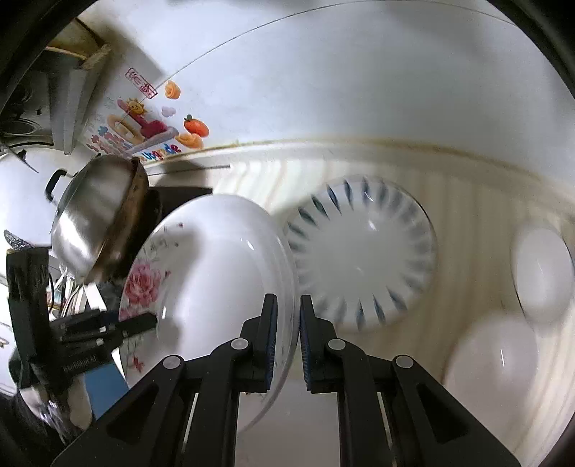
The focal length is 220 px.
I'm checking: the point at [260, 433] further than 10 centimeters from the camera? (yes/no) yes
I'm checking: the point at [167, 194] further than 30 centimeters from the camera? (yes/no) yes
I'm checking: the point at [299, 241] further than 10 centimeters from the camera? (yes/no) yes
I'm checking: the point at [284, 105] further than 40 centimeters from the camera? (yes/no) no
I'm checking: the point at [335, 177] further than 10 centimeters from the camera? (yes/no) yes
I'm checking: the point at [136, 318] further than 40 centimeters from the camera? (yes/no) no
